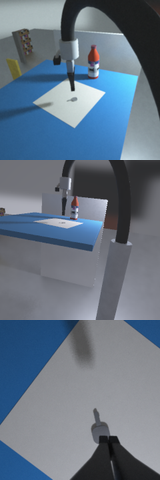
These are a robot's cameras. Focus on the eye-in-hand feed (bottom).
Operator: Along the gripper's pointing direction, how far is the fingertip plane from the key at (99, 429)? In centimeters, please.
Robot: 5.1
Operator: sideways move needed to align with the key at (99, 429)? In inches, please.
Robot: left 0.4
